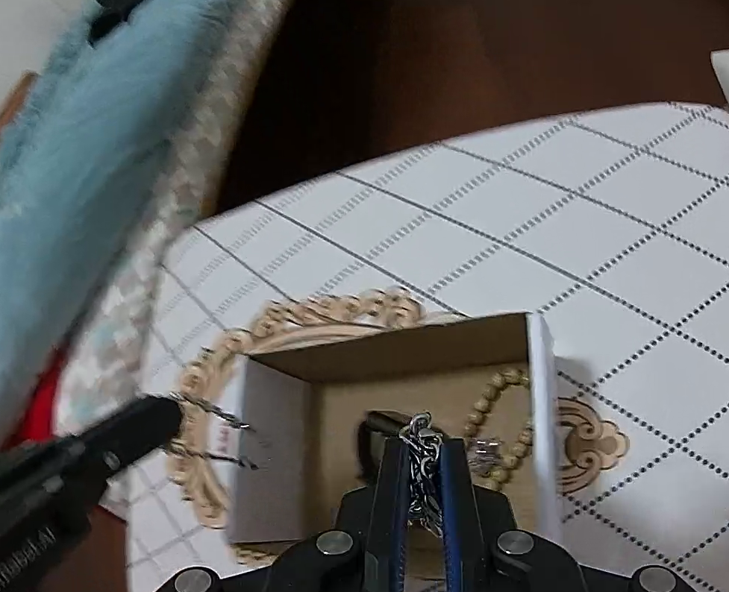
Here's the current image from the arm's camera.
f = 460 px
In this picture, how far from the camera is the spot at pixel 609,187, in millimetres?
Somewhere near 278 mm.

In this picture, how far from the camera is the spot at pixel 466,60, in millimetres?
Somewhere near 1058 mm.

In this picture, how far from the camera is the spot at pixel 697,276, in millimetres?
Somewhere near 226 mm.

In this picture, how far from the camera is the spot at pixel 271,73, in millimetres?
Somewhere near 1495 mm.

